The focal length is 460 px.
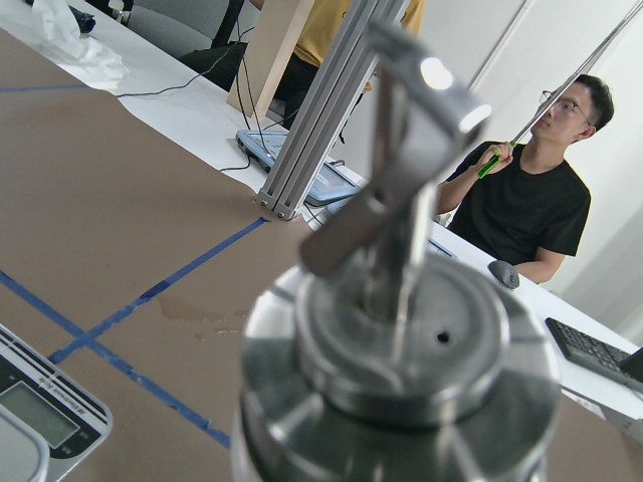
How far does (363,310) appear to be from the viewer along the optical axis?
0.129m

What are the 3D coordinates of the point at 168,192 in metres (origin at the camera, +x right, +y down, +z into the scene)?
(-0.214, -0.065, 0.644)

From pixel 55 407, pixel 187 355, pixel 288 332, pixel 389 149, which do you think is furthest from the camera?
pixel 187 355

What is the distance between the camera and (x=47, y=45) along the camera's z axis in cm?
103.5

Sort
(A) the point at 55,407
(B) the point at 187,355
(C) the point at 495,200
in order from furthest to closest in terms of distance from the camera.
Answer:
(C) the point at 495,200, (B) the point at 187,355, (A) the point at 55,407

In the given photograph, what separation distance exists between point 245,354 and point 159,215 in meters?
0.502

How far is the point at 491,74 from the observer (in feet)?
7.641

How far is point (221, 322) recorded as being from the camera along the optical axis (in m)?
0.487

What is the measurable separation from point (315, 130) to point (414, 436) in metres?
0.583

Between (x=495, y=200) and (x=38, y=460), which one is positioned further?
(x=495, y=200)

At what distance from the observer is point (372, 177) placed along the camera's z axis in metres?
0.114

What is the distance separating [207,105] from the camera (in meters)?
1.286

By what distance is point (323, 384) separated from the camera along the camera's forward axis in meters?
0.116

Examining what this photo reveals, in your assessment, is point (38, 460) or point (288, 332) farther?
point (38, 460)

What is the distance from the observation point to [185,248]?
56.1cm

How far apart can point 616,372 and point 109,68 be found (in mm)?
1391

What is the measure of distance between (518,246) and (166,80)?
49.94 inches

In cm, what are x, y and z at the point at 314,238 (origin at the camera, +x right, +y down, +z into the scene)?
(-0.2, 0.0, 12.7)

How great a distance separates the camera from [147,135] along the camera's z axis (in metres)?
0.754

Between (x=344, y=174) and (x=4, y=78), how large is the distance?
0.802 m

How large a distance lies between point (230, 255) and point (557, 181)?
1.371 meters

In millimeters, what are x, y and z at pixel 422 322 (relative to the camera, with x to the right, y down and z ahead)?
(27, 23, 126)

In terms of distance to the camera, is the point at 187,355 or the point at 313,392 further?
the point at 187,355
